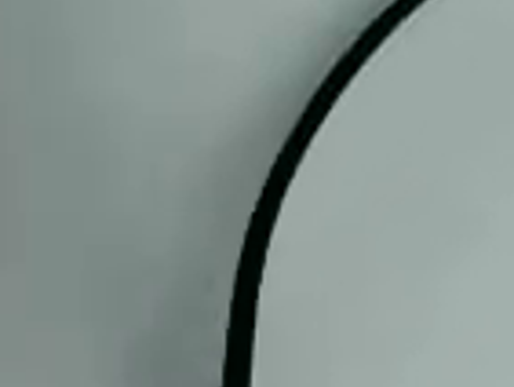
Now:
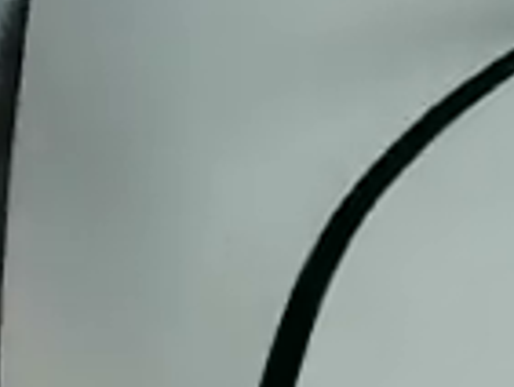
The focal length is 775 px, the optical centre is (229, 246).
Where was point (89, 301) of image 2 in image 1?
[27, 279]
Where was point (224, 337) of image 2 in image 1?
[158, 297]
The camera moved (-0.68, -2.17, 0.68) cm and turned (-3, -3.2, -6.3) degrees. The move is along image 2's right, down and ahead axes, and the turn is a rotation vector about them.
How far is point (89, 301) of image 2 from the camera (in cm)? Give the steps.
Match in image 1: (27, 279)
Lens distortion: too large to triangulate
Depth by eye ≈ 20.2 cm
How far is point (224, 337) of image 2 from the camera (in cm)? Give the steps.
Match in image 1: (158, 297)
Lens distortion: small
Corrected for the turn = (158, 297) rotated by (3, 3.2, 6.3) degrees = (199, 251)
Disparity in y = 251 - 337 = -86 px
Pixels from centre = 251 - 246 = 5 px
Depth = (focal length * move down - pixels from centre * move ahead) / disparity = (775 * (-2.17) - 5 * 0.68) / (-86) = (-1681.75 - 3.4) / (-86) = -1685.15 / (-86) = 19.6 cm
